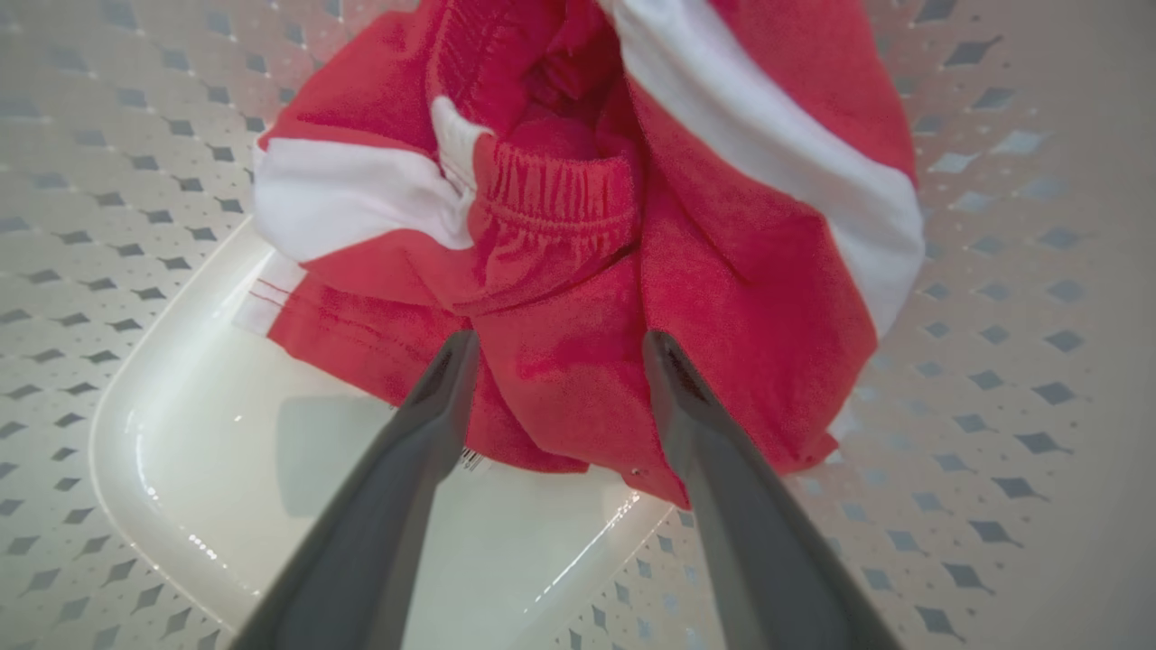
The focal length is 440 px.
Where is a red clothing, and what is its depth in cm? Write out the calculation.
Pixel: (578, 272)
Edge pixels: (277, 254), (924, 254)
Span in pixels = 924 − 277 = 647 px
Actual span ≈ 17.1 cm
Distance from the camera = focal length × actual span / span in pixels = 440 × 17.1 / 647 = 11.6 cm
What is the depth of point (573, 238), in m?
0.12
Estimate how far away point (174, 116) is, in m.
0.11
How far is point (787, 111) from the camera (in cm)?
8.4
